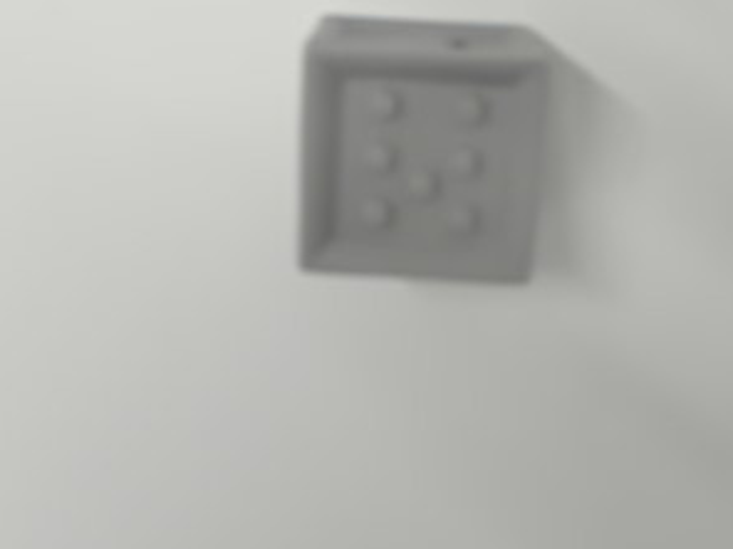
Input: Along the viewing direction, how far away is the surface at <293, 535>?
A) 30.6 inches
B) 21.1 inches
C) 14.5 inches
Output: C
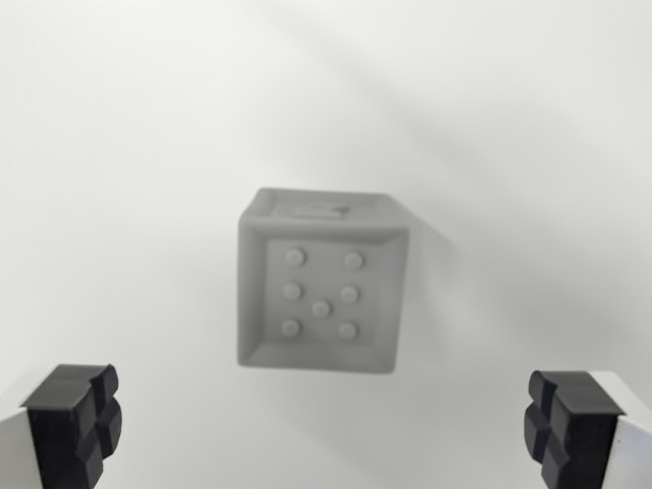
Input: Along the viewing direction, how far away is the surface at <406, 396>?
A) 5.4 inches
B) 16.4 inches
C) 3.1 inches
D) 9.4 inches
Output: D
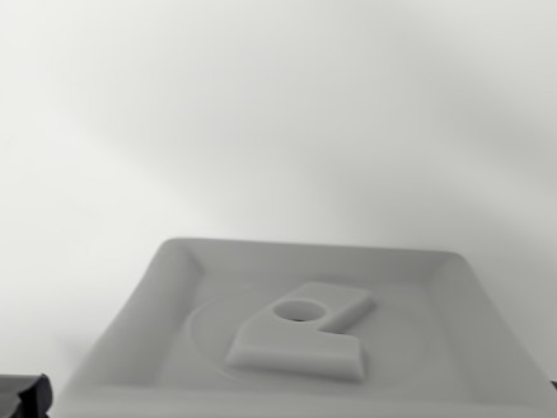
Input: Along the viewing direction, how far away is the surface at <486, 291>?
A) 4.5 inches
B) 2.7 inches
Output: A
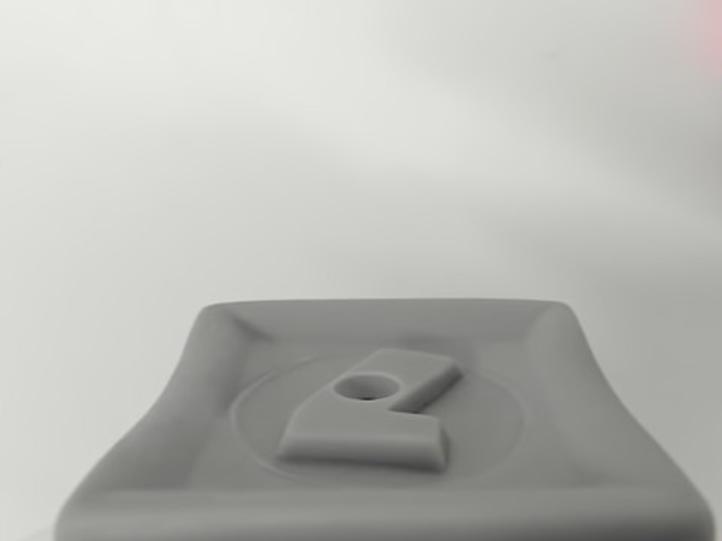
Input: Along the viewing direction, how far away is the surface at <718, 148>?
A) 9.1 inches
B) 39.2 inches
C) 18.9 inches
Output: A
